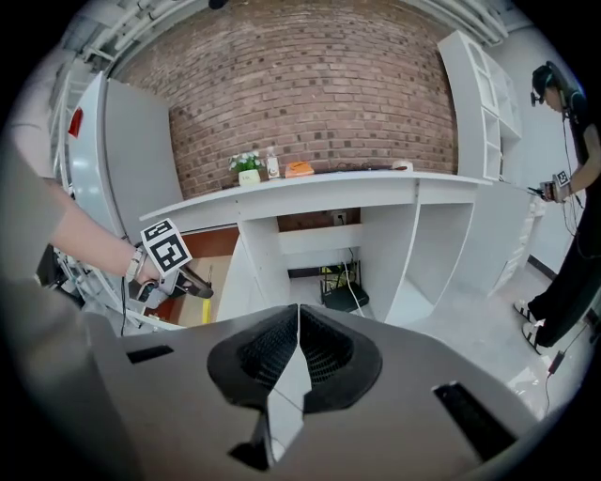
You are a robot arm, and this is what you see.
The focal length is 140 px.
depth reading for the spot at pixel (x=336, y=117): 68.6 centimeters
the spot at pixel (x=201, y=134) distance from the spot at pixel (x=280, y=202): 91.3 centimeters
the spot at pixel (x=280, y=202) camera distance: 35.2 centimeters
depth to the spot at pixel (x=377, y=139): 73.1 centimeters
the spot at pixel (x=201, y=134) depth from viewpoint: 70.0 centimeters
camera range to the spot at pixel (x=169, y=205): 68.7 centimeters
